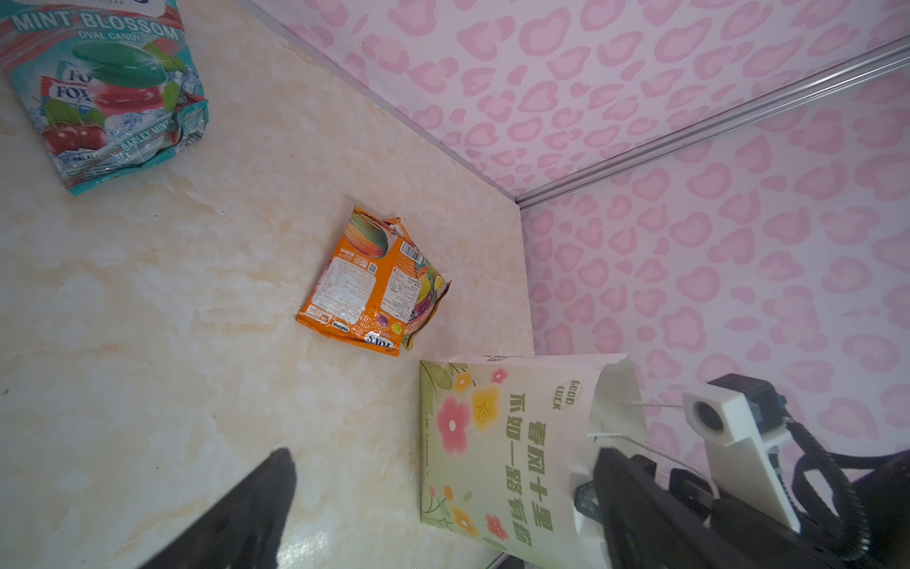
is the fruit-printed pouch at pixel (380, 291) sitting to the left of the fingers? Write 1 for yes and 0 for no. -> 1
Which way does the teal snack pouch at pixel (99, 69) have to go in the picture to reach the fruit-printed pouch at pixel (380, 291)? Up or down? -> Down
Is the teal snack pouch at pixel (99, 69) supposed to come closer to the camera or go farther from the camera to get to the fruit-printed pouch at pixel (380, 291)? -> Farther
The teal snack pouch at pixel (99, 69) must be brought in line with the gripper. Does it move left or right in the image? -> Right
